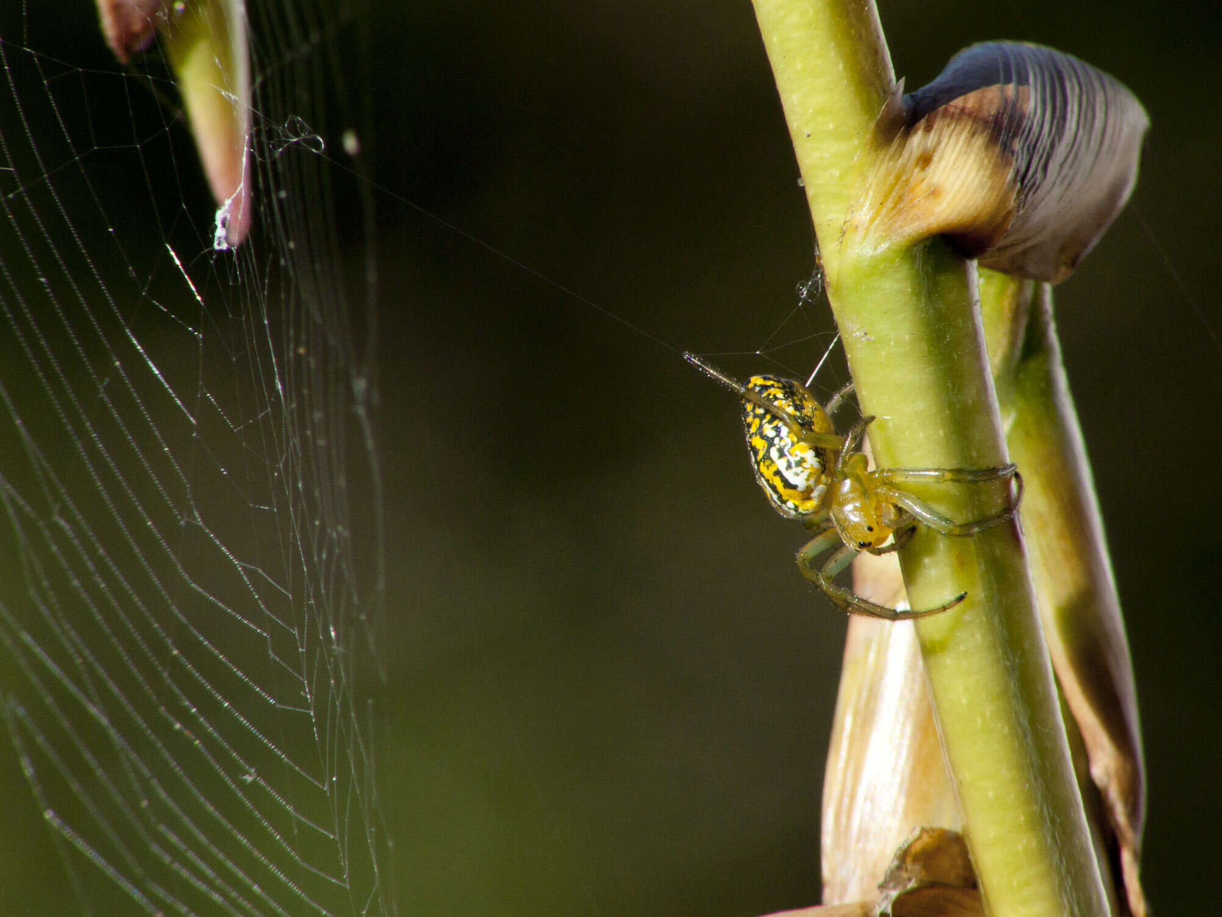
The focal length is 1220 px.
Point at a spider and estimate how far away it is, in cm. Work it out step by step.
Location: (842, 485)
Endpoints: (683, 356), (964, 593)
Size in the image = √((964 - 683)² + (593 - 356)²) = 368 px
Actual size ≈ 1.4 cm
Distance from the camera = focal length · actual size / size in the image = 1220 · 1.4 / 368 = 4.6 cm
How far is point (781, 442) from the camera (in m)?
0.05
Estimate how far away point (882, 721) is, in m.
0.04
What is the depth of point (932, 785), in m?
0.04
